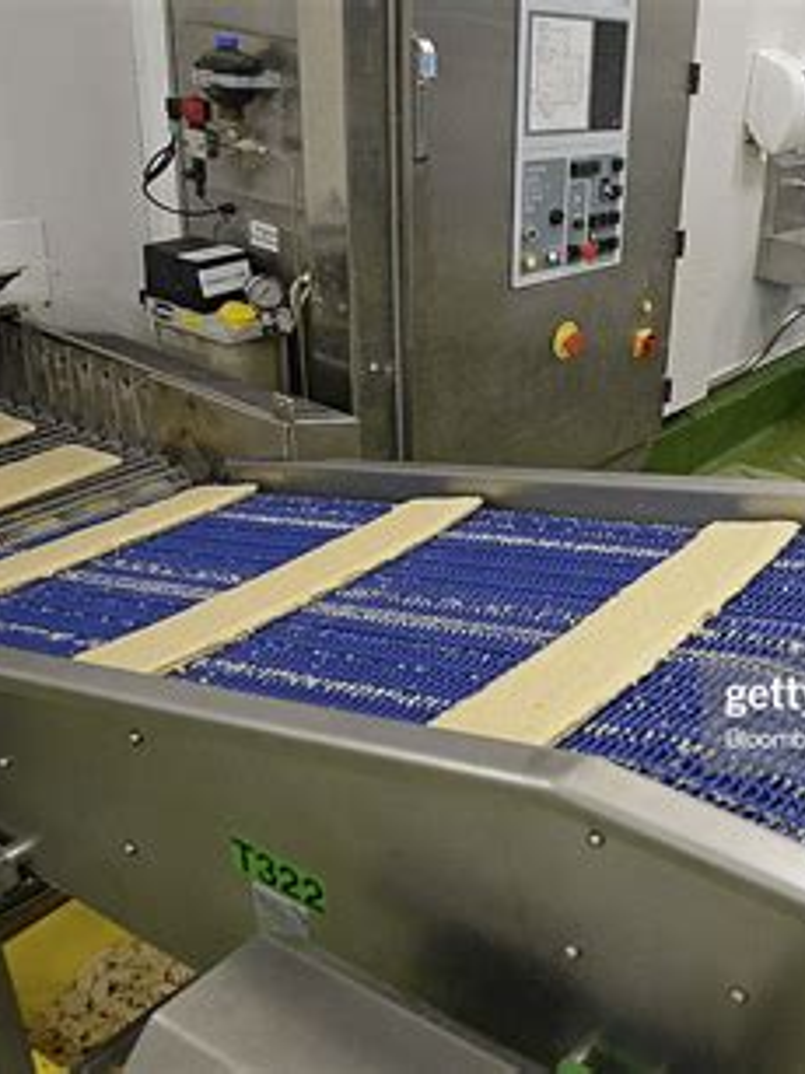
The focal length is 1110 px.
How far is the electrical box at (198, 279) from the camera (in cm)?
212.3
